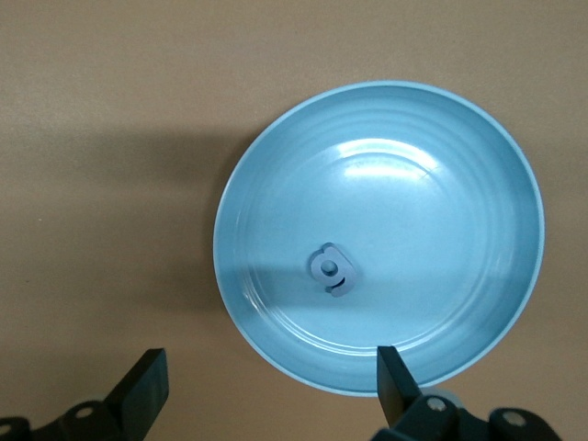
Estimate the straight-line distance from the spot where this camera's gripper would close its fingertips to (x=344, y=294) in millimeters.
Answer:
82

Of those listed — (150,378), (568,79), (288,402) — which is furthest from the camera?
(288,402)

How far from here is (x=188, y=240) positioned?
236mm

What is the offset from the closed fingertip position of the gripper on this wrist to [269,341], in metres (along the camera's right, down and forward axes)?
(-0.006, 0.018, 0.068)

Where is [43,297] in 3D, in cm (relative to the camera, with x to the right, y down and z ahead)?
(-17.6, 5.2, 24.5)

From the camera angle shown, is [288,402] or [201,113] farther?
[288,402]

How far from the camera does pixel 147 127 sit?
0.220 metres

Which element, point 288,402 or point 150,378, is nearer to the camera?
point 150,378

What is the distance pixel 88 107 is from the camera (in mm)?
218

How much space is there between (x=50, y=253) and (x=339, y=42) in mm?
232

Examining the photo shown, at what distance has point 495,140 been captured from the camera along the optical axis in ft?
0.651

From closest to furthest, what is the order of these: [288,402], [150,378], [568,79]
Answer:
[150,378] < [568,79] < [288,402]

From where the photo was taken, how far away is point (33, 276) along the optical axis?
0.242m

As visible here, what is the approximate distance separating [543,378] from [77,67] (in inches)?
14.83

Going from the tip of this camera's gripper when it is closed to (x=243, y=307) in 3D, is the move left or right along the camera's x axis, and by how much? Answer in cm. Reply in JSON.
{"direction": "left", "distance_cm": 2.2}

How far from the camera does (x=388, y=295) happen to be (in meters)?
0.238

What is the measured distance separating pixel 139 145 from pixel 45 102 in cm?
6.2

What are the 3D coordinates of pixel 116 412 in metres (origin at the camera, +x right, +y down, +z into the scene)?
(-0.056, 0.060, 0.110)

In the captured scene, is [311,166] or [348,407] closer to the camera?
[311,166]

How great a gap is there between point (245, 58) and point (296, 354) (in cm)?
19.0

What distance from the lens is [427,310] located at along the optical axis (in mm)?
239

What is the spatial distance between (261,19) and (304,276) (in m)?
0.159

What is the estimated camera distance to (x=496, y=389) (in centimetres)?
25.8

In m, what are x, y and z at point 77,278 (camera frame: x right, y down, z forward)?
(-0.150, 0.039, 0.242)

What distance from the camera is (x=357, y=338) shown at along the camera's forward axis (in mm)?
243

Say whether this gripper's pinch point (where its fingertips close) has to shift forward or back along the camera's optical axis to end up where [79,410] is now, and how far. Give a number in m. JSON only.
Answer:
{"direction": "back", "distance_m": 0.062}

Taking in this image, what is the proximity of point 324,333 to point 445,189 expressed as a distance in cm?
12.3
